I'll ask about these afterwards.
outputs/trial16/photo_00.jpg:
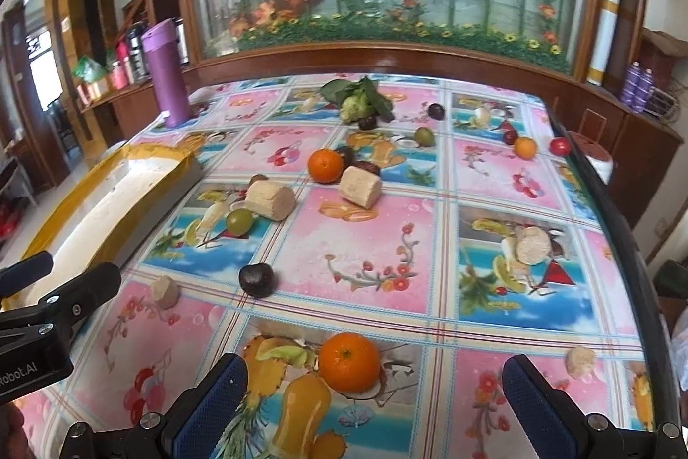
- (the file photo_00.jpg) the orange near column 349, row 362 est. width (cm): 3.6
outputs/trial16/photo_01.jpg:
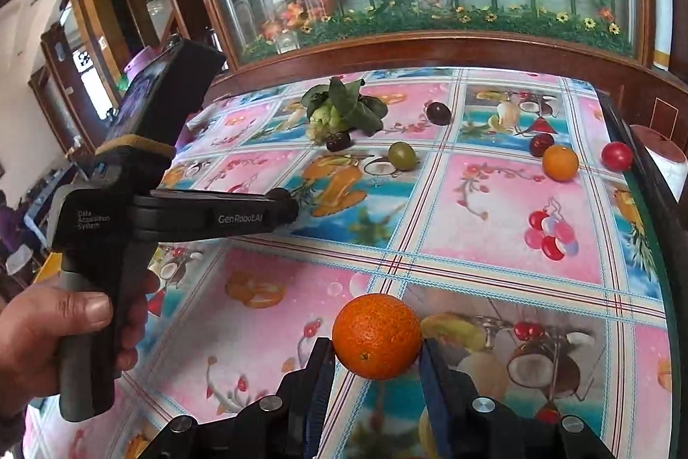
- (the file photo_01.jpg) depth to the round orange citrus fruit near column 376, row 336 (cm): 10.7
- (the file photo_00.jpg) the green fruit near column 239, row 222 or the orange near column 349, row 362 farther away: green fruit
